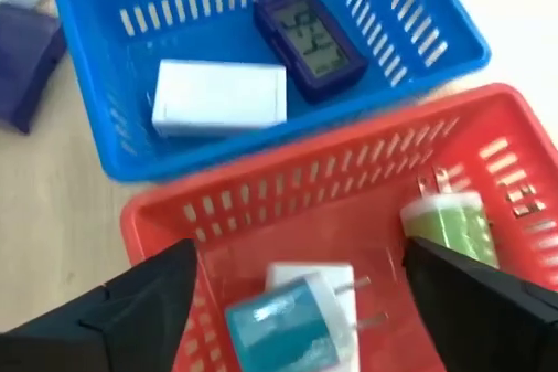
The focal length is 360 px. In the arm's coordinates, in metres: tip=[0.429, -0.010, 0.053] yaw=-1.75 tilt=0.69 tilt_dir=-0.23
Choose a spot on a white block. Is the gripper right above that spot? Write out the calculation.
White block: pixel (218, 94)
Where the gripper would land: (299, 274)
Gap right in the picture ≈ -0.036 m
Gap up in the picture ≈ 0.088 m
Picture right, in the arm's axes = (cos(yaw), sin(yaw)) = (cos(-1.75), sin(-1.75)) = (-0.178, -0.984)
Picture up, in the arm's axes = (-sin(yaw), cos(yaw)) = (0.984, -0.178)
Move = gap right * picture right + gap up * picture up = -0.036 * (-0.178, -0.984) + 0.088 * (0.984, -0.178) = (0.093, 0.020) m
New position = tip + move = (0.429, -0.010) + (0.093, 0.020) = (0.522, 0.010) m
Distance to move = sqrt(0.093^2 + 0.020^2) = 0.095 m
Lined up (within 0.02 m)? 0.095 >= 0.02, so no
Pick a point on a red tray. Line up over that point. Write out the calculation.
Red tray: pixel (542, 259)
Where the gripper would land: (299, 274)
Gap right in the picture ≈ 0.100 m
Gap up in the picture ≈ 0.006 m
Picture right, in the arm's axes = (cos(yaw), sin(yaw)) = (cos(-1.75), sin(-1.75)) = (-0.178, -0.984)
Picture up, in the arm's axes = (-sin(yaw), cos(yaw)) = (0.984, -0.178)
Move = gap right * picture right + gap up * picture up = 0.100 * (-0.178, -0.984) + 0.006 * (0.984, -0.178) = (-0.012, -0.099) m
New position = tip + move = (0.429, -0.010) + (-0.012, -0.099) = (0.417, -0.109) m
Distance to move = sqrt((-0.012)^2 + (-0.099)^2) = 0.100 m
Lined up before the move (within 0.02 m)? 0.100 >= 0.02, so no
